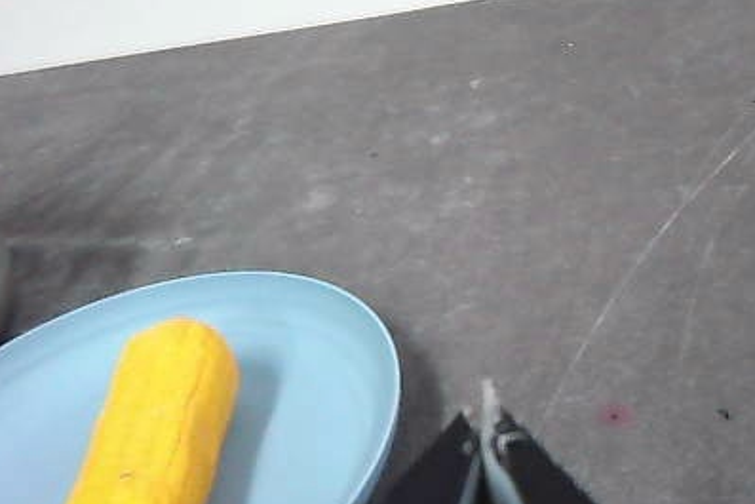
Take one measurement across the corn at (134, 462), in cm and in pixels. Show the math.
Physical size ≈ 3.8 cm
Edge pixels: (90, 449), (210, 486)
Size in the image = sqrt((210 - 90)^2 + (486 - 449)^2) = 126 px
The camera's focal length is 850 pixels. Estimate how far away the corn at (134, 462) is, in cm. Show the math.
Depth = focal length * physical size / size in the image = 850 * 3.8 / 126 = 25.6 cm
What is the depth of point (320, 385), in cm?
33.5
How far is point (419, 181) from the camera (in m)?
0.474
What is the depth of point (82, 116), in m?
0.662
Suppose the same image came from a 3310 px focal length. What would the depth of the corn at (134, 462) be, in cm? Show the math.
Depth = focal length * physical size / size in the image = 3310 * 3.8 / 126 = 99.8 cm
